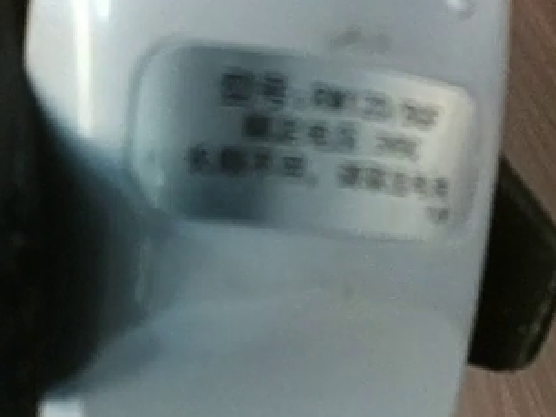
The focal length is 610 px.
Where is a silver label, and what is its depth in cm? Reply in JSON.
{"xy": [301, 142], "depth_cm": 4.2}
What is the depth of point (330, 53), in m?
0.040
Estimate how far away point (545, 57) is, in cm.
21.9
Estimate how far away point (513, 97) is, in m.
0.253
